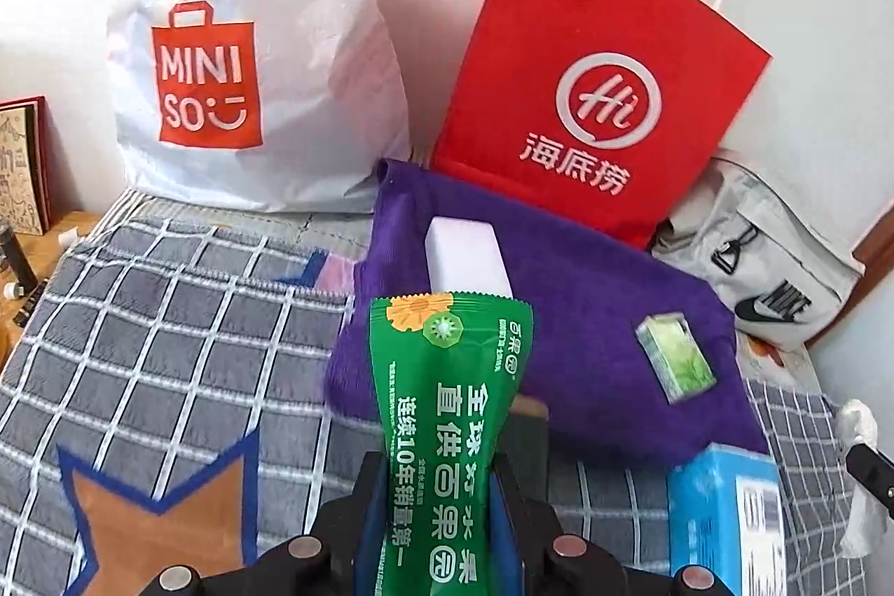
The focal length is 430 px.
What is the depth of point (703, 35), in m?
0.20
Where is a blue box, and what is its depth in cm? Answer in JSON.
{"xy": [723, 500], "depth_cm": 22.2}
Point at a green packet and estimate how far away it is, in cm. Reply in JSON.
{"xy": [447, 354], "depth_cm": 12.6}
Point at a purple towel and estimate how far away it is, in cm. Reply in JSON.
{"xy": [590, 288], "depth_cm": 36.8}
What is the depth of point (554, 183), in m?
0.34
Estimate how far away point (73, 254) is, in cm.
23.5
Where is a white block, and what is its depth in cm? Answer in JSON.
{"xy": [462, 250], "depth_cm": 30.3}
